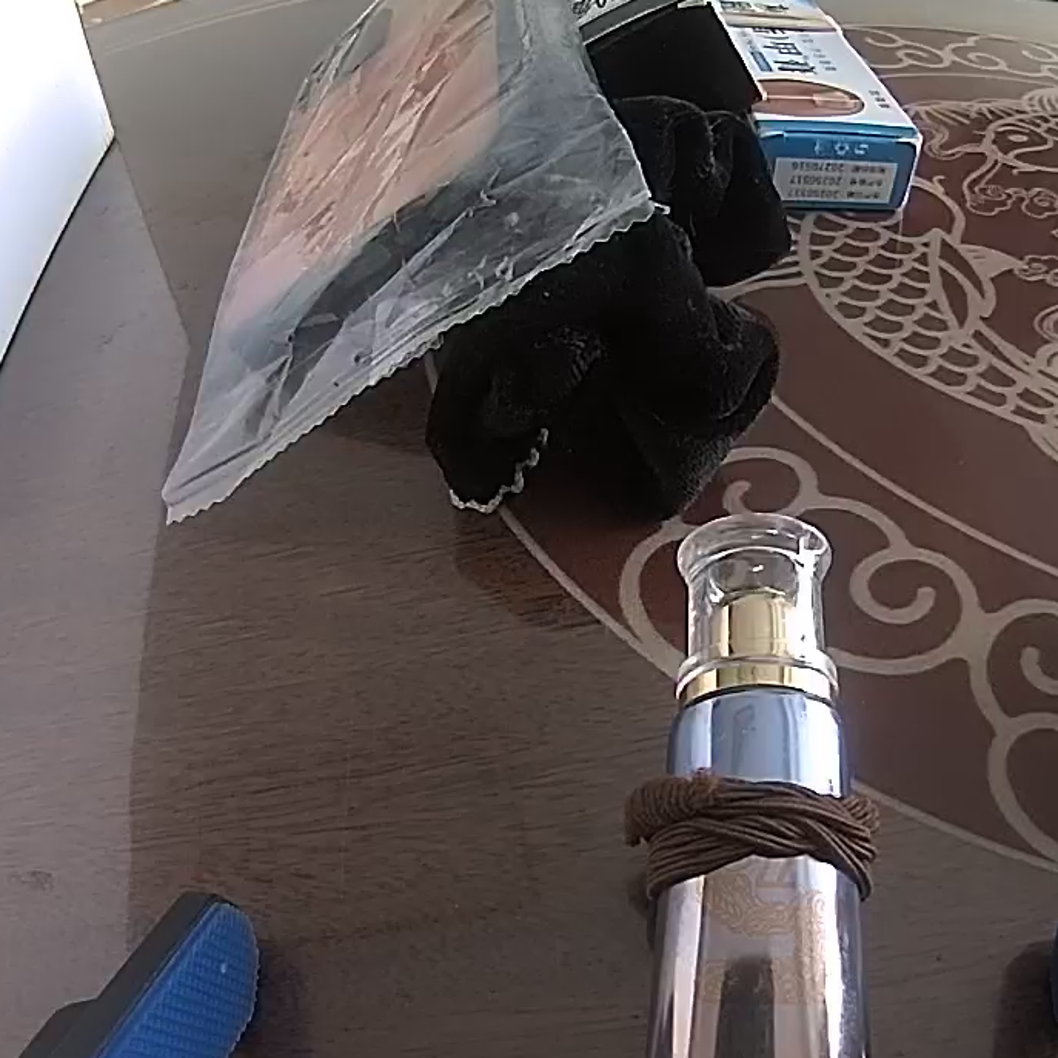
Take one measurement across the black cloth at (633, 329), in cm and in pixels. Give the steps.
True size ~ 3.7 cm
Endpoints: (549, 269), (756, 417)
Size in the image = sqrt((756 - 549)**2 + (417 - 269)**2) = 254 px
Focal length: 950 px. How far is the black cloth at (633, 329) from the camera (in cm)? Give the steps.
Depth = focal length * true size / size in the image = 950 * 3.7 / 254 = 13.8 cm
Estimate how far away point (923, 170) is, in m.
0.227
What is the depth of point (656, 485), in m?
0.148
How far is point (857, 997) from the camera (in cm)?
9.6
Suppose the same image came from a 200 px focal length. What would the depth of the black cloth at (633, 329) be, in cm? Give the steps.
Depth = focal length * true size / size in the image = 200 * 3.7 / 254 = 2.9 cm
